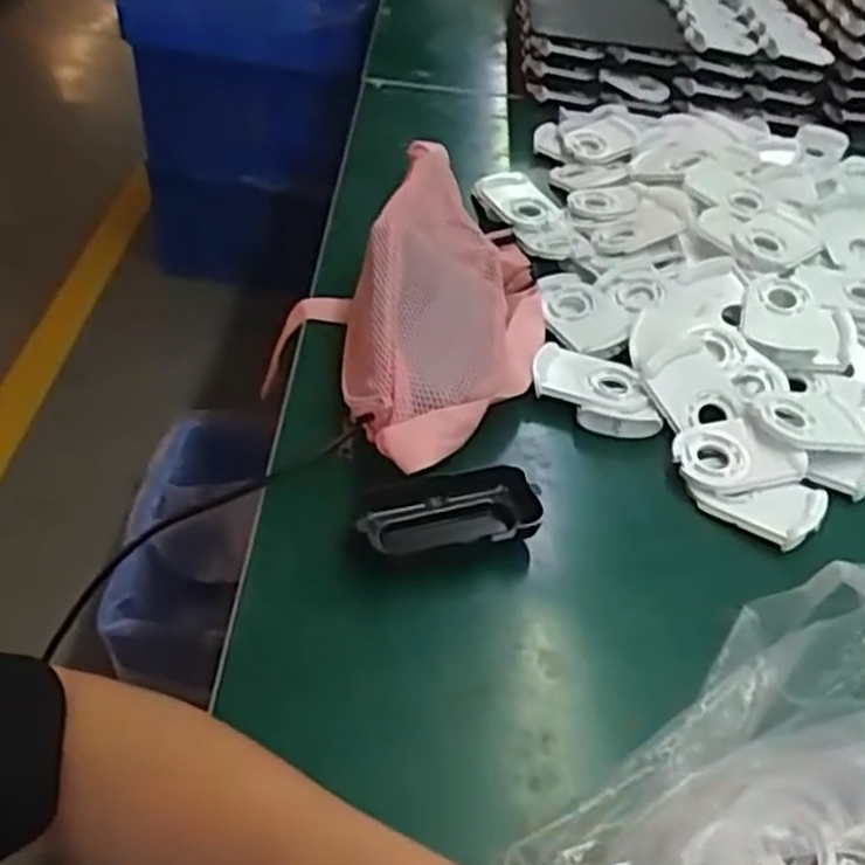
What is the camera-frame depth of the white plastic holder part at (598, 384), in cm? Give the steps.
Edges: (533, 376), (662, 417)
Actual size parallel to the image plane ≈ 9.7 cm
Size in the image = sqrt((662 - 533)^2 + (417 - 376)^2) = 135 px
Focal length ≈ 850 px
Depth = focal length * actual size / size in the image = 850 * 9.7 / 135 = 61.1 cm
